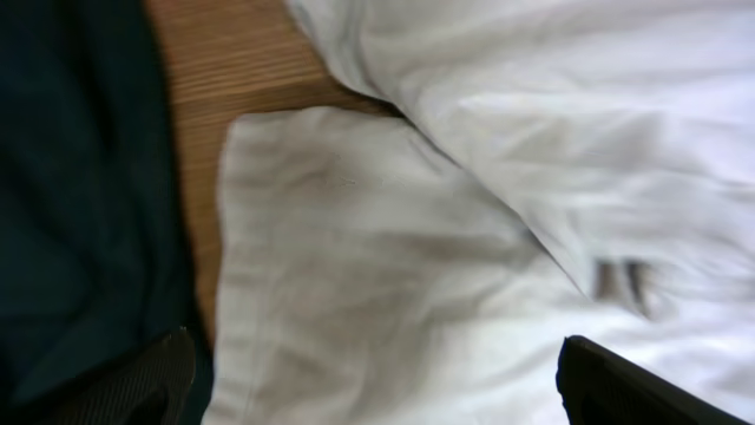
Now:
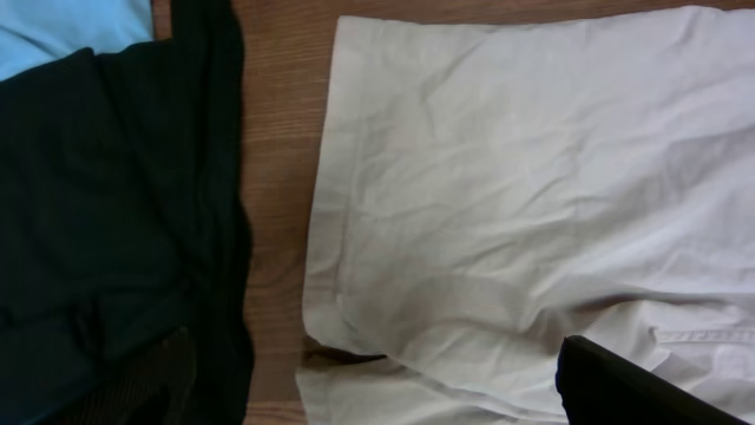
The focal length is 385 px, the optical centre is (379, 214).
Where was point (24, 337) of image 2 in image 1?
out of view
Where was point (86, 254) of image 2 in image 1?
out of view
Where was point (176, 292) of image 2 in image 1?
[88, 320]
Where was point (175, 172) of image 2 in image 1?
[48, 165]
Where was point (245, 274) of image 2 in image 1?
[178, 286]
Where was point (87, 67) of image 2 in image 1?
out of view
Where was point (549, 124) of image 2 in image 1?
[581, 41]
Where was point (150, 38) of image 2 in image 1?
out of view
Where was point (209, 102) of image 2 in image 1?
[72, 55]
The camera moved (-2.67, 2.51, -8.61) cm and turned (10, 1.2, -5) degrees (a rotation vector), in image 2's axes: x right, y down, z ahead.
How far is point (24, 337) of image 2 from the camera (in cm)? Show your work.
In image 1: out of view, so can't triangulate
Depth by eye ~ 27.5 cm
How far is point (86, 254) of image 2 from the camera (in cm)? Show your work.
In image 1: out of view, so can't triangulate
Depth by eye ~ 28.3 cm
